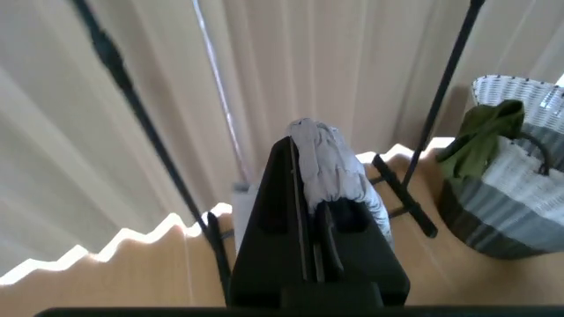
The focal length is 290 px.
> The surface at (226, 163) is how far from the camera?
91 centimeters
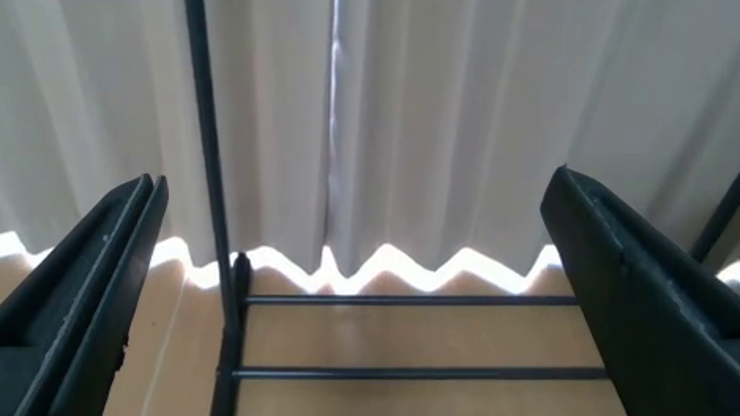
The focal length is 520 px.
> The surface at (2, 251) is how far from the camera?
99 centimeters
